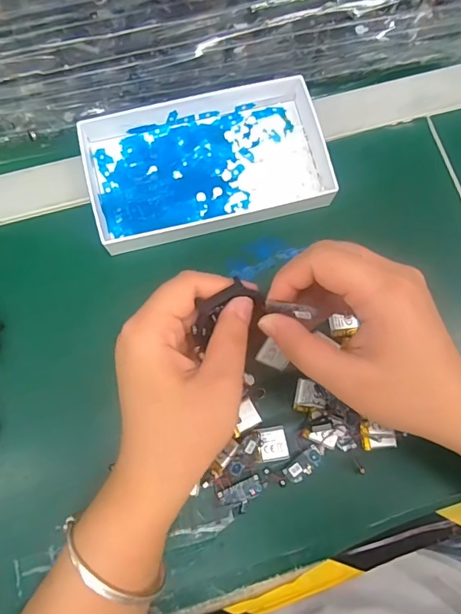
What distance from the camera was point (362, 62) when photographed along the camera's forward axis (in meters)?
0.36

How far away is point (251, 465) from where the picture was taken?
0.29m

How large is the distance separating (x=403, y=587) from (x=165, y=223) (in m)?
0.36

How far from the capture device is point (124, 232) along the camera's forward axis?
0.33 meters

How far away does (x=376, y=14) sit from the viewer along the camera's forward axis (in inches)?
13.13

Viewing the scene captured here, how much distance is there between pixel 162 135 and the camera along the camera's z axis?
347 millimetres

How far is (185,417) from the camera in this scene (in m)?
0.21

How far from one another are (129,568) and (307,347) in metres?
0.14

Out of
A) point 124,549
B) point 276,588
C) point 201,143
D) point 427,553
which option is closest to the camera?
point 124,549

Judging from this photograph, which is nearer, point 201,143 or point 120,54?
point 120,54

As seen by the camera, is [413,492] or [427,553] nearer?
[413,492]

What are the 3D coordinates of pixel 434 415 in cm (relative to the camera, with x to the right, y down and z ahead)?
(10.1, 5.4, 21.7)

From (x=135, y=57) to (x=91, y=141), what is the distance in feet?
0.23

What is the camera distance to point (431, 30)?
35.0 centimetres

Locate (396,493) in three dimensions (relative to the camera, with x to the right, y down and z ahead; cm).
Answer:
(14.1, 15.9, 37.1)

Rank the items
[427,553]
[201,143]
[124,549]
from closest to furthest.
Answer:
[124,549] → [201,143] → [427,553]

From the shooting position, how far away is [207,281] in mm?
238

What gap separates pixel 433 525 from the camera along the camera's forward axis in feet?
0.96

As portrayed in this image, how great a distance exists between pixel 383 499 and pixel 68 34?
0.43 meters

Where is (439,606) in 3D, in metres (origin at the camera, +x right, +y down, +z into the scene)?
(0.173, 0.248, 0.361)

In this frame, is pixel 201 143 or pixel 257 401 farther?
pixel 201 143

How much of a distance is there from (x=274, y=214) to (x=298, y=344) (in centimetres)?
14.8
